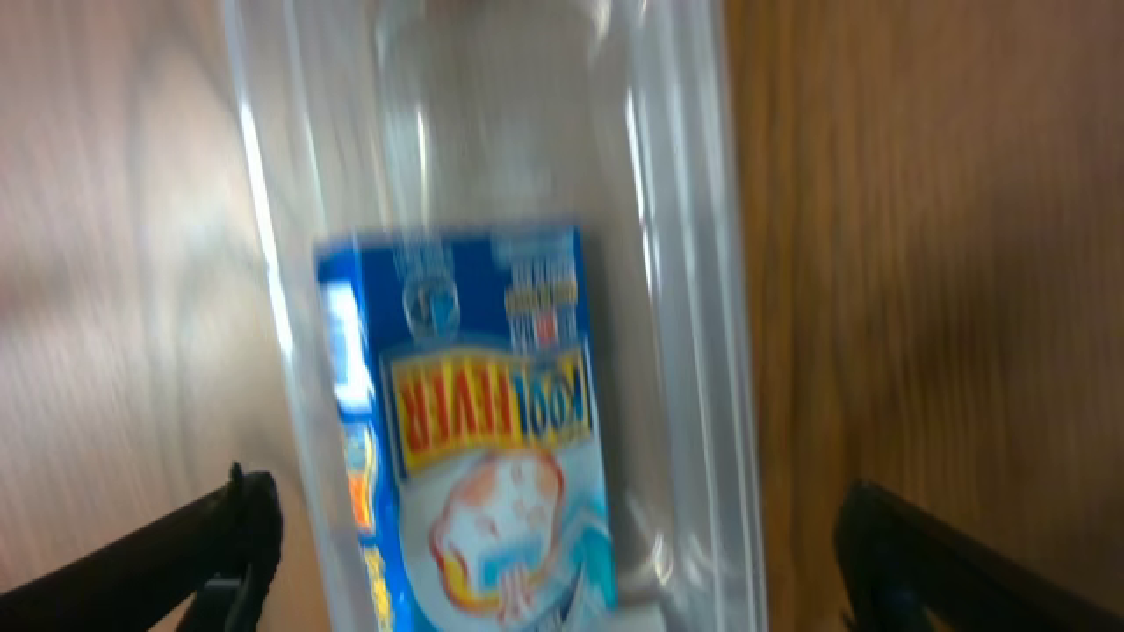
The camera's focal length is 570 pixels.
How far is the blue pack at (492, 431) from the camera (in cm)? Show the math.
Real span ≈ 9.6 cm
Opposite edges: (345, 446), (597, 421)
Span in pixels = sqrt((597 - 345)^2 + (446 - 421)^2) = 253 px
Distance = focal length * real span / span in pixels = 570 * 9.6 / 253 = 21.6 cm
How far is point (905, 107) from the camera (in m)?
0.253
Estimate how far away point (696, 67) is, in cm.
25.1
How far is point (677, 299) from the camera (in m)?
0.263
